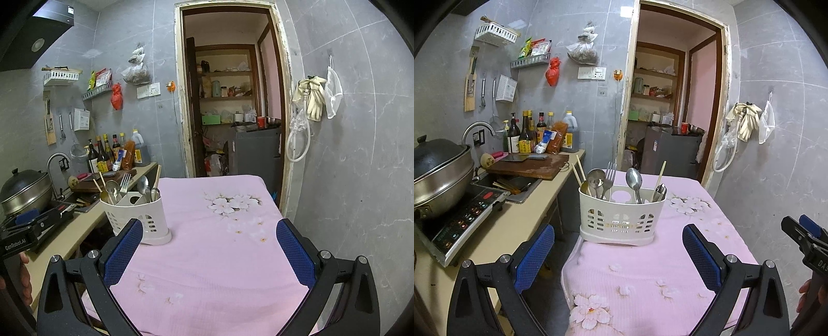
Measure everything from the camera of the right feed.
Question: From this vantage point, how far off is the ladle at pixel [595, 178]?
1. 21.6 centimeters 2. 54.5 centimeters 3. 34.3 centimeters 4. 13.6 centimeters
Answer: 3.

Question: Does the spoon at pixel [634, 180] lie beyond 70 centimeters of the camera?
1. Yes 2. No
Answer: 2.

Question: Using depth, how far is the spoon at pixel [634, 180] from the fork at pixel [608, 178]?
1. 6.1 centimeters 2. 3.9 centimeters
Answer: 1.

